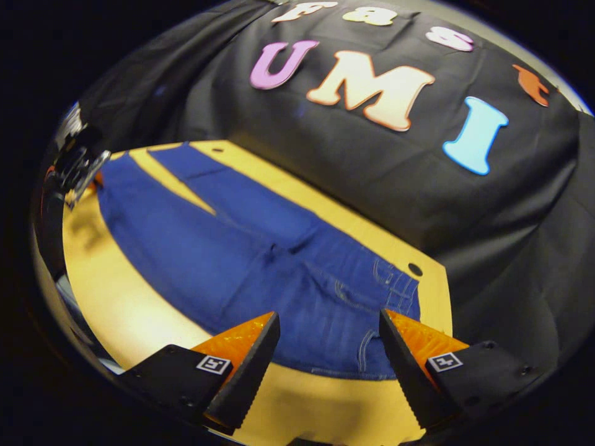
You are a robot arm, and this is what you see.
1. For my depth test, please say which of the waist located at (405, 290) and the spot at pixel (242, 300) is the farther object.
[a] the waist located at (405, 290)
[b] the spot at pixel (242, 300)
a
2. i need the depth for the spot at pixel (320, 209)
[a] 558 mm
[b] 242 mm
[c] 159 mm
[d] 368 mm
a
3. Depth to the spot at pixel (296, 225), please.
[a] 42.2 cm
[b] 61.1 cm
a
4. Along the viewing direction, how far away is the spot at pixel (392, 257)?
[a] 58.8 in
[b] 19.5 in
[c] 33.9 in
b
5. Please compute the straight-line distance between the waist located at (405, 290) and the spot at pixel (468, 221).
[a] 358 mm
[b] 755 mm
a
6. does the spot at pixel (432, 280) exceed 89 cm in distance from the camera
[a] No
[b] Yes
a
